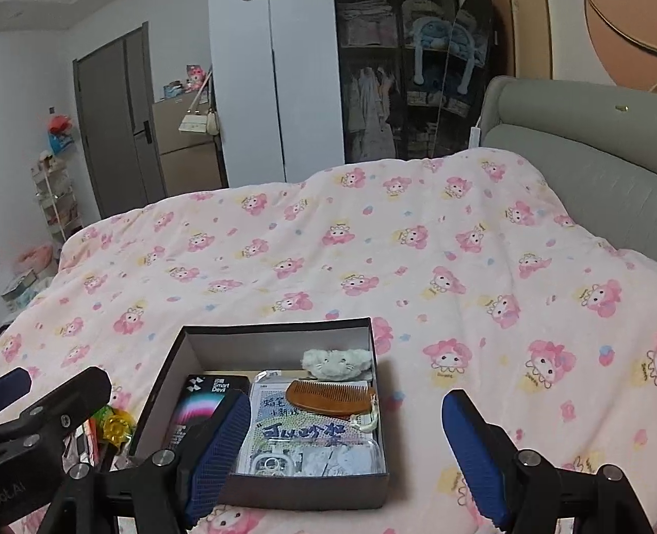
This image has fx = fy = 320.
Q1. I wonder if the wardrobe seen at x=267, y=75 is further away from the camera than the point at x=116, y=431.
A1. Yep.

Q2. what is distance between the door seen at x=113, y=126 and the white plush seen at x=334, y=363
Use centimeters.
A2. The distance is about 291.9 centimeters.

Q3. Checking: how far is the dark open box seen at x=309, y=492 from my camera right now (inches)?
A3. Around 10.5 inches.

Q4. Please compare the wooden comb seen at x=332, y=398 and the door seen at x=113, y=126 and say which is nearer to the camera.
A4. The wooden comb, by the look of it.

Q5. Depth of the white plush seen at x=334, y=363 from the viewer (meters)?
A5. I'd say 0.431 meters.

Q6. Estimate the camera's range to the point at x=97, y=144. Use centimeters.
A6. That's 218.5 centimeters.

